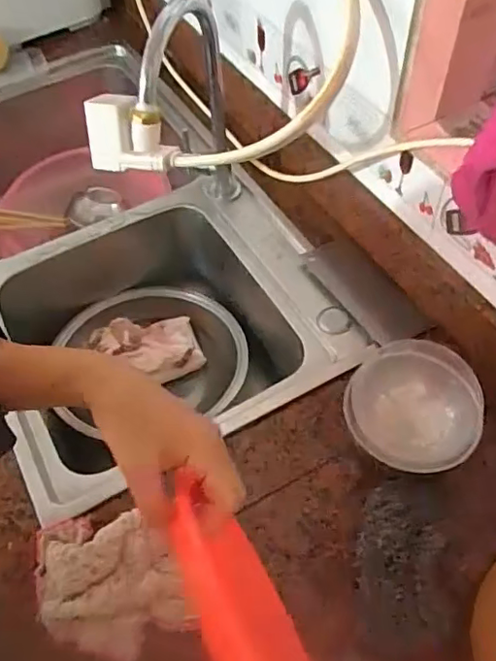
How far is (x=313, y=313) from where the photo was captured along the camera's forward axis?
2.331ft

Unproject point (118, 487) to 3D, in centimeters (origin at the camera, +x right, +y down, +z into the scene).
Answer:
(-13.2, 16.1, 59.4)

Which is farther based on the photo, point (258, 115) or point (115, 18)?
point (115, 18)

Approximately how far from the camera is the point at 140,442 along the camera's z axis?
374 mm

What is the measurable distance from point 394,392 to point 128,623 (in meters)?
0.329

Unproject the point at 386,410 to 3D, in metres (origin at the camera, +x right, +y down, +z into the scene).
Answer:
(0.139, 0.080, 0.595)

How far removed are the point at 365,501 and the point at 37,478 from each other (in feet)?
1.076

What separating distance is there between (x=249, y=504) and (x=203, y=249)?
40.3 cm

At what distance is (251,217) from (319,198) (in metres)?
0.095

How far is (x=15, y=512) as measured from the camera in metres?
0.571

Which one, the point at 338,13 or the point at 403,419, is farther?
the point at 338,13

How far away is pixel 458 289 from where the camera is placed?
632 millimetres

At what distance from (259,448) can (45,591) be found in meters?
0.241

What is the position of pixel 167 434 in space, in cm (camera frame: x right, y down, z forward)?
(-5.2, 6.7, 37.4)

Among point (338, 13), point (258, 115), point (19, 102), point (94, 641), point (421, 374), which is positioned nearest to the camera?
point (94, 641)

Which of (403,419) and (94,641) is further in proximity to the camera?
(403,419)

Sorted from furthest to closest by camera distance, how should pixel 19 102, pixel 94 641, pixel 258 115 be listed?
pixel 19 102 > pixel 258 115 > pixel 94 641

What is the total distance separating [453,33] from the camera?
507 mm

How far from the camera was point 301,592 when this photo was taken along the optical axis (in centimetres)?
52.6

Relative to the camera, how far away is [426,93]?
0.563 meters

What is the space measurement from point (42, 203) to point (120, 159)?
1.716 ft

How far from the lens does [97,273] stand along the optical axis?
0.883m

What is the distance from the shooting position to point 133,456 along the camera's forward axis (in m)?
0.373
